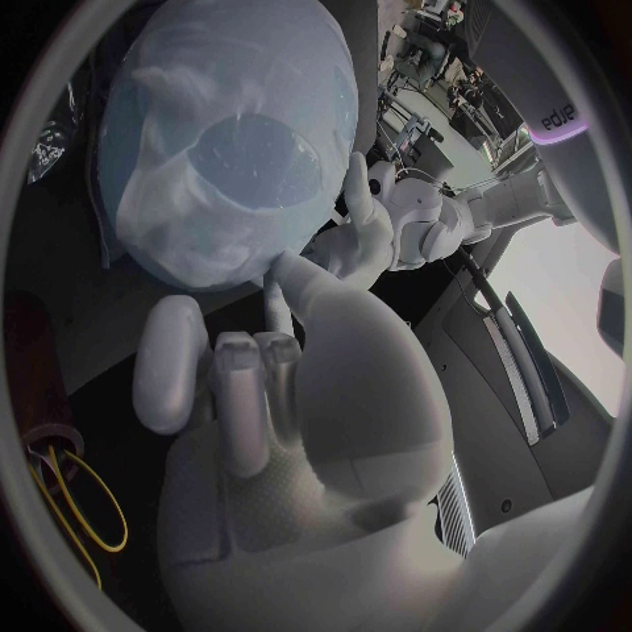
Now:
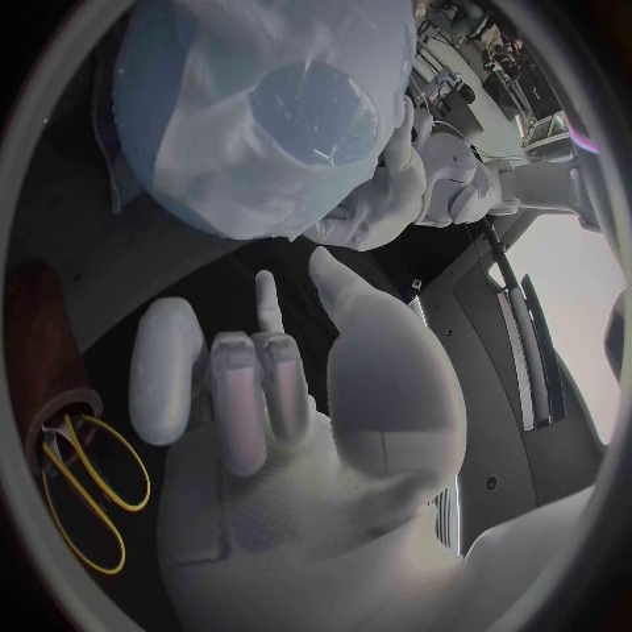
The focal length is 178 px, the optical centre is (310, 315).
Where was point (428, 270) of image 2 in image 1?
[416, 311]
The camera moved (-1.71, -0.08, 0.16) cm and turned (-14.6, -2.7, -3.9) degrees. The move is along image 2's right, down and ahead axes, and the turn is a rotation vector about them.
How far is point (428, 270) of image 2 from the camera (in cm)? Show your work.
Same point in image 1: (416, 311)
Lens distortion: too large to triangulate
Estimated depth ≈ 224.7 cm
